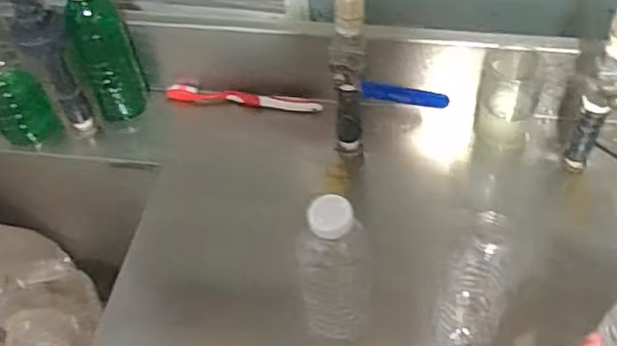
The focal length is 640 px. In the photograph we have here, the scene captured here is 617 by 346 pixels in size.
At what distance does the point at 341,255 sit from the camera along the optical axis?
474 mm

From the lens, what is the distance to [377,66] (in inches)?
34.26

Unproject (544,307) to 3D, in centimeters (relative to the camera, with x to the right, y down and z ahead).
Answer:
(23.4, 13.4, 62.4)

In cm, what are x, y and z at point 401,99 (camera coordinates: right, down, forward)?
(8.5, -6.7, 57.5)

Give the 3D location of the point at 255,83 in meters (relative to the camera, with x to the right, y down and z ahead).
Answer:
(-0.067, -0.113, 0.804)

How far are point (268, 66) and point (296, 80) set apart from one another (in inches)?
1.54

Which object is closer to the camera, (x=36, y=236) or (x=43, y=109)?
(x=43, y=109)

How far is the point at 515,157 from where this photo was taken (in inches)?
28.05

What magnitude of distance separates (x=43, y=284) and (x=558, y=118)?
66.9 centimetres

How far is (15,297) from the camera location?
0.831 m

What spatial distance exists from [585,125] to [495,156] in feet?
0.369

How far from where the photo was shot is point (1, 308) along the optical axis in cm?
82.0

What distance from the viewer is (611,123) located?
0.718 metres

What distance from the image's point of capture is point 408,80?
0.893 metres

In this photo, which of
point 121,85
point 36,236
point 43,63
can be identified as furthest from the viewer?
point 36,236

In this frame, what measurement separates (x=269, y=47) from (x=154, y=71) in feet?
0.498

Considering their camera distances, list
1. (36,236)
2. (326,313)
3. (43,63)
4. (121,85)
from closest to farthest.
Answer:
(326,313) < (43,63) < (121,85) < (36,236)

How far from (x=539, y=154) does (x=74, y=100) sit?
20.84 inches

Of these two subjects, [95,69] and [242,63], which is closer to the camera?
[95,69]

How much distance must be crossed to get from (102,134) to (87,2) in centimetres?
17.8

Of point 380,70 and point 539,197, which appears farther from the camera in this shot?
point 380,70

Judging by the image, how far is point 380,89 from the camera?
584 millimetres

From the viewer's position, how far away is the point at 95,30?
0.679m
